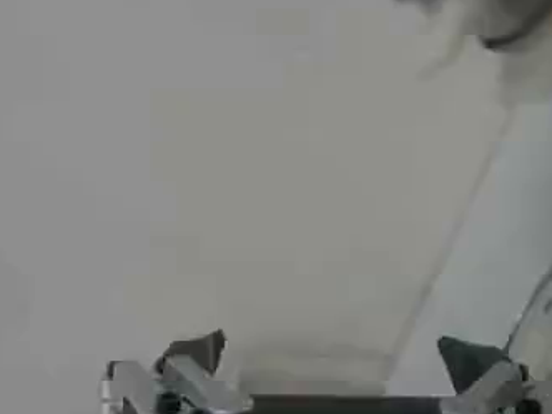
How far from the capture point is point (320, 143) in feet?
2.270

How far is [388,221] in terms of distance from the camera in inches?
27.86

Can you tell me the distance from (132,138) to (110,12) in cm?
15.3

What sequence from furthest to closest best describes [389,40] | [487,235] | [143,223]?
[143,223] > [389,40] > [487,235]

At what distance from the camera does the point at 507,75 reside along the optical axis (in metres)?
0.335

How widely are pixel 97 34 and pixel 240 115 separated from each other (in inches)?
7.78

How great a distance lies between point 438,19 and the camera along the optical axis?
0.973 ft

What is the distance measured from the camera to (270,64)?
67.5cm

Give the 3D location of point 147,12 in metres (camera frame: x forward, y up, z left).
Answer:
(0.668, 0.234, 0.154)

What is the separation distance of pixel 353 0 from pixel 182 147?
0.276 meters

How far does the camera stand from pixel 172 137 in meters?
0.699

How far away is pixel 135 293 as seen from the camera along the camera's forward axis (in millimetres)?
742

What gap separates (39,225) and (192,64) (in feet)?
0.954

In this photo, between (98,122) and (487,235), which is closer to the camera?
(487,235)

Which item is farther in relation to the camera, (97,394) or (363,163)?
(97,394)

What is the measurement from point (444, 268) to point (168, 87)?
16.43 inches

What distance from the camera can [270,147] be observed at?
696 millimetres

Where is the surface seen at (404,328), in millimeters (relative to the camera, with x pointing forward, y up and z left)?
(735, -165, -175)

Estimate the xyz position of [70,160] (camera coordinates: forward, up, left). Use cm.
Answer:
(71.1, 5.9, 26.0)

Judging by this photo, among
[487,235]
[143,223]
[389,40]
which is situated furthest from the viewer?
[143,223]

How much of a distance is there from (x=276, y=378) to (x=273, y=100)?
37.5cm

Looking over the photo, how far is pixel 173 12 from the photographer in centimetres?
66.7

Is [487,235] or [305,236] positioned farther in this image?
[305,236]
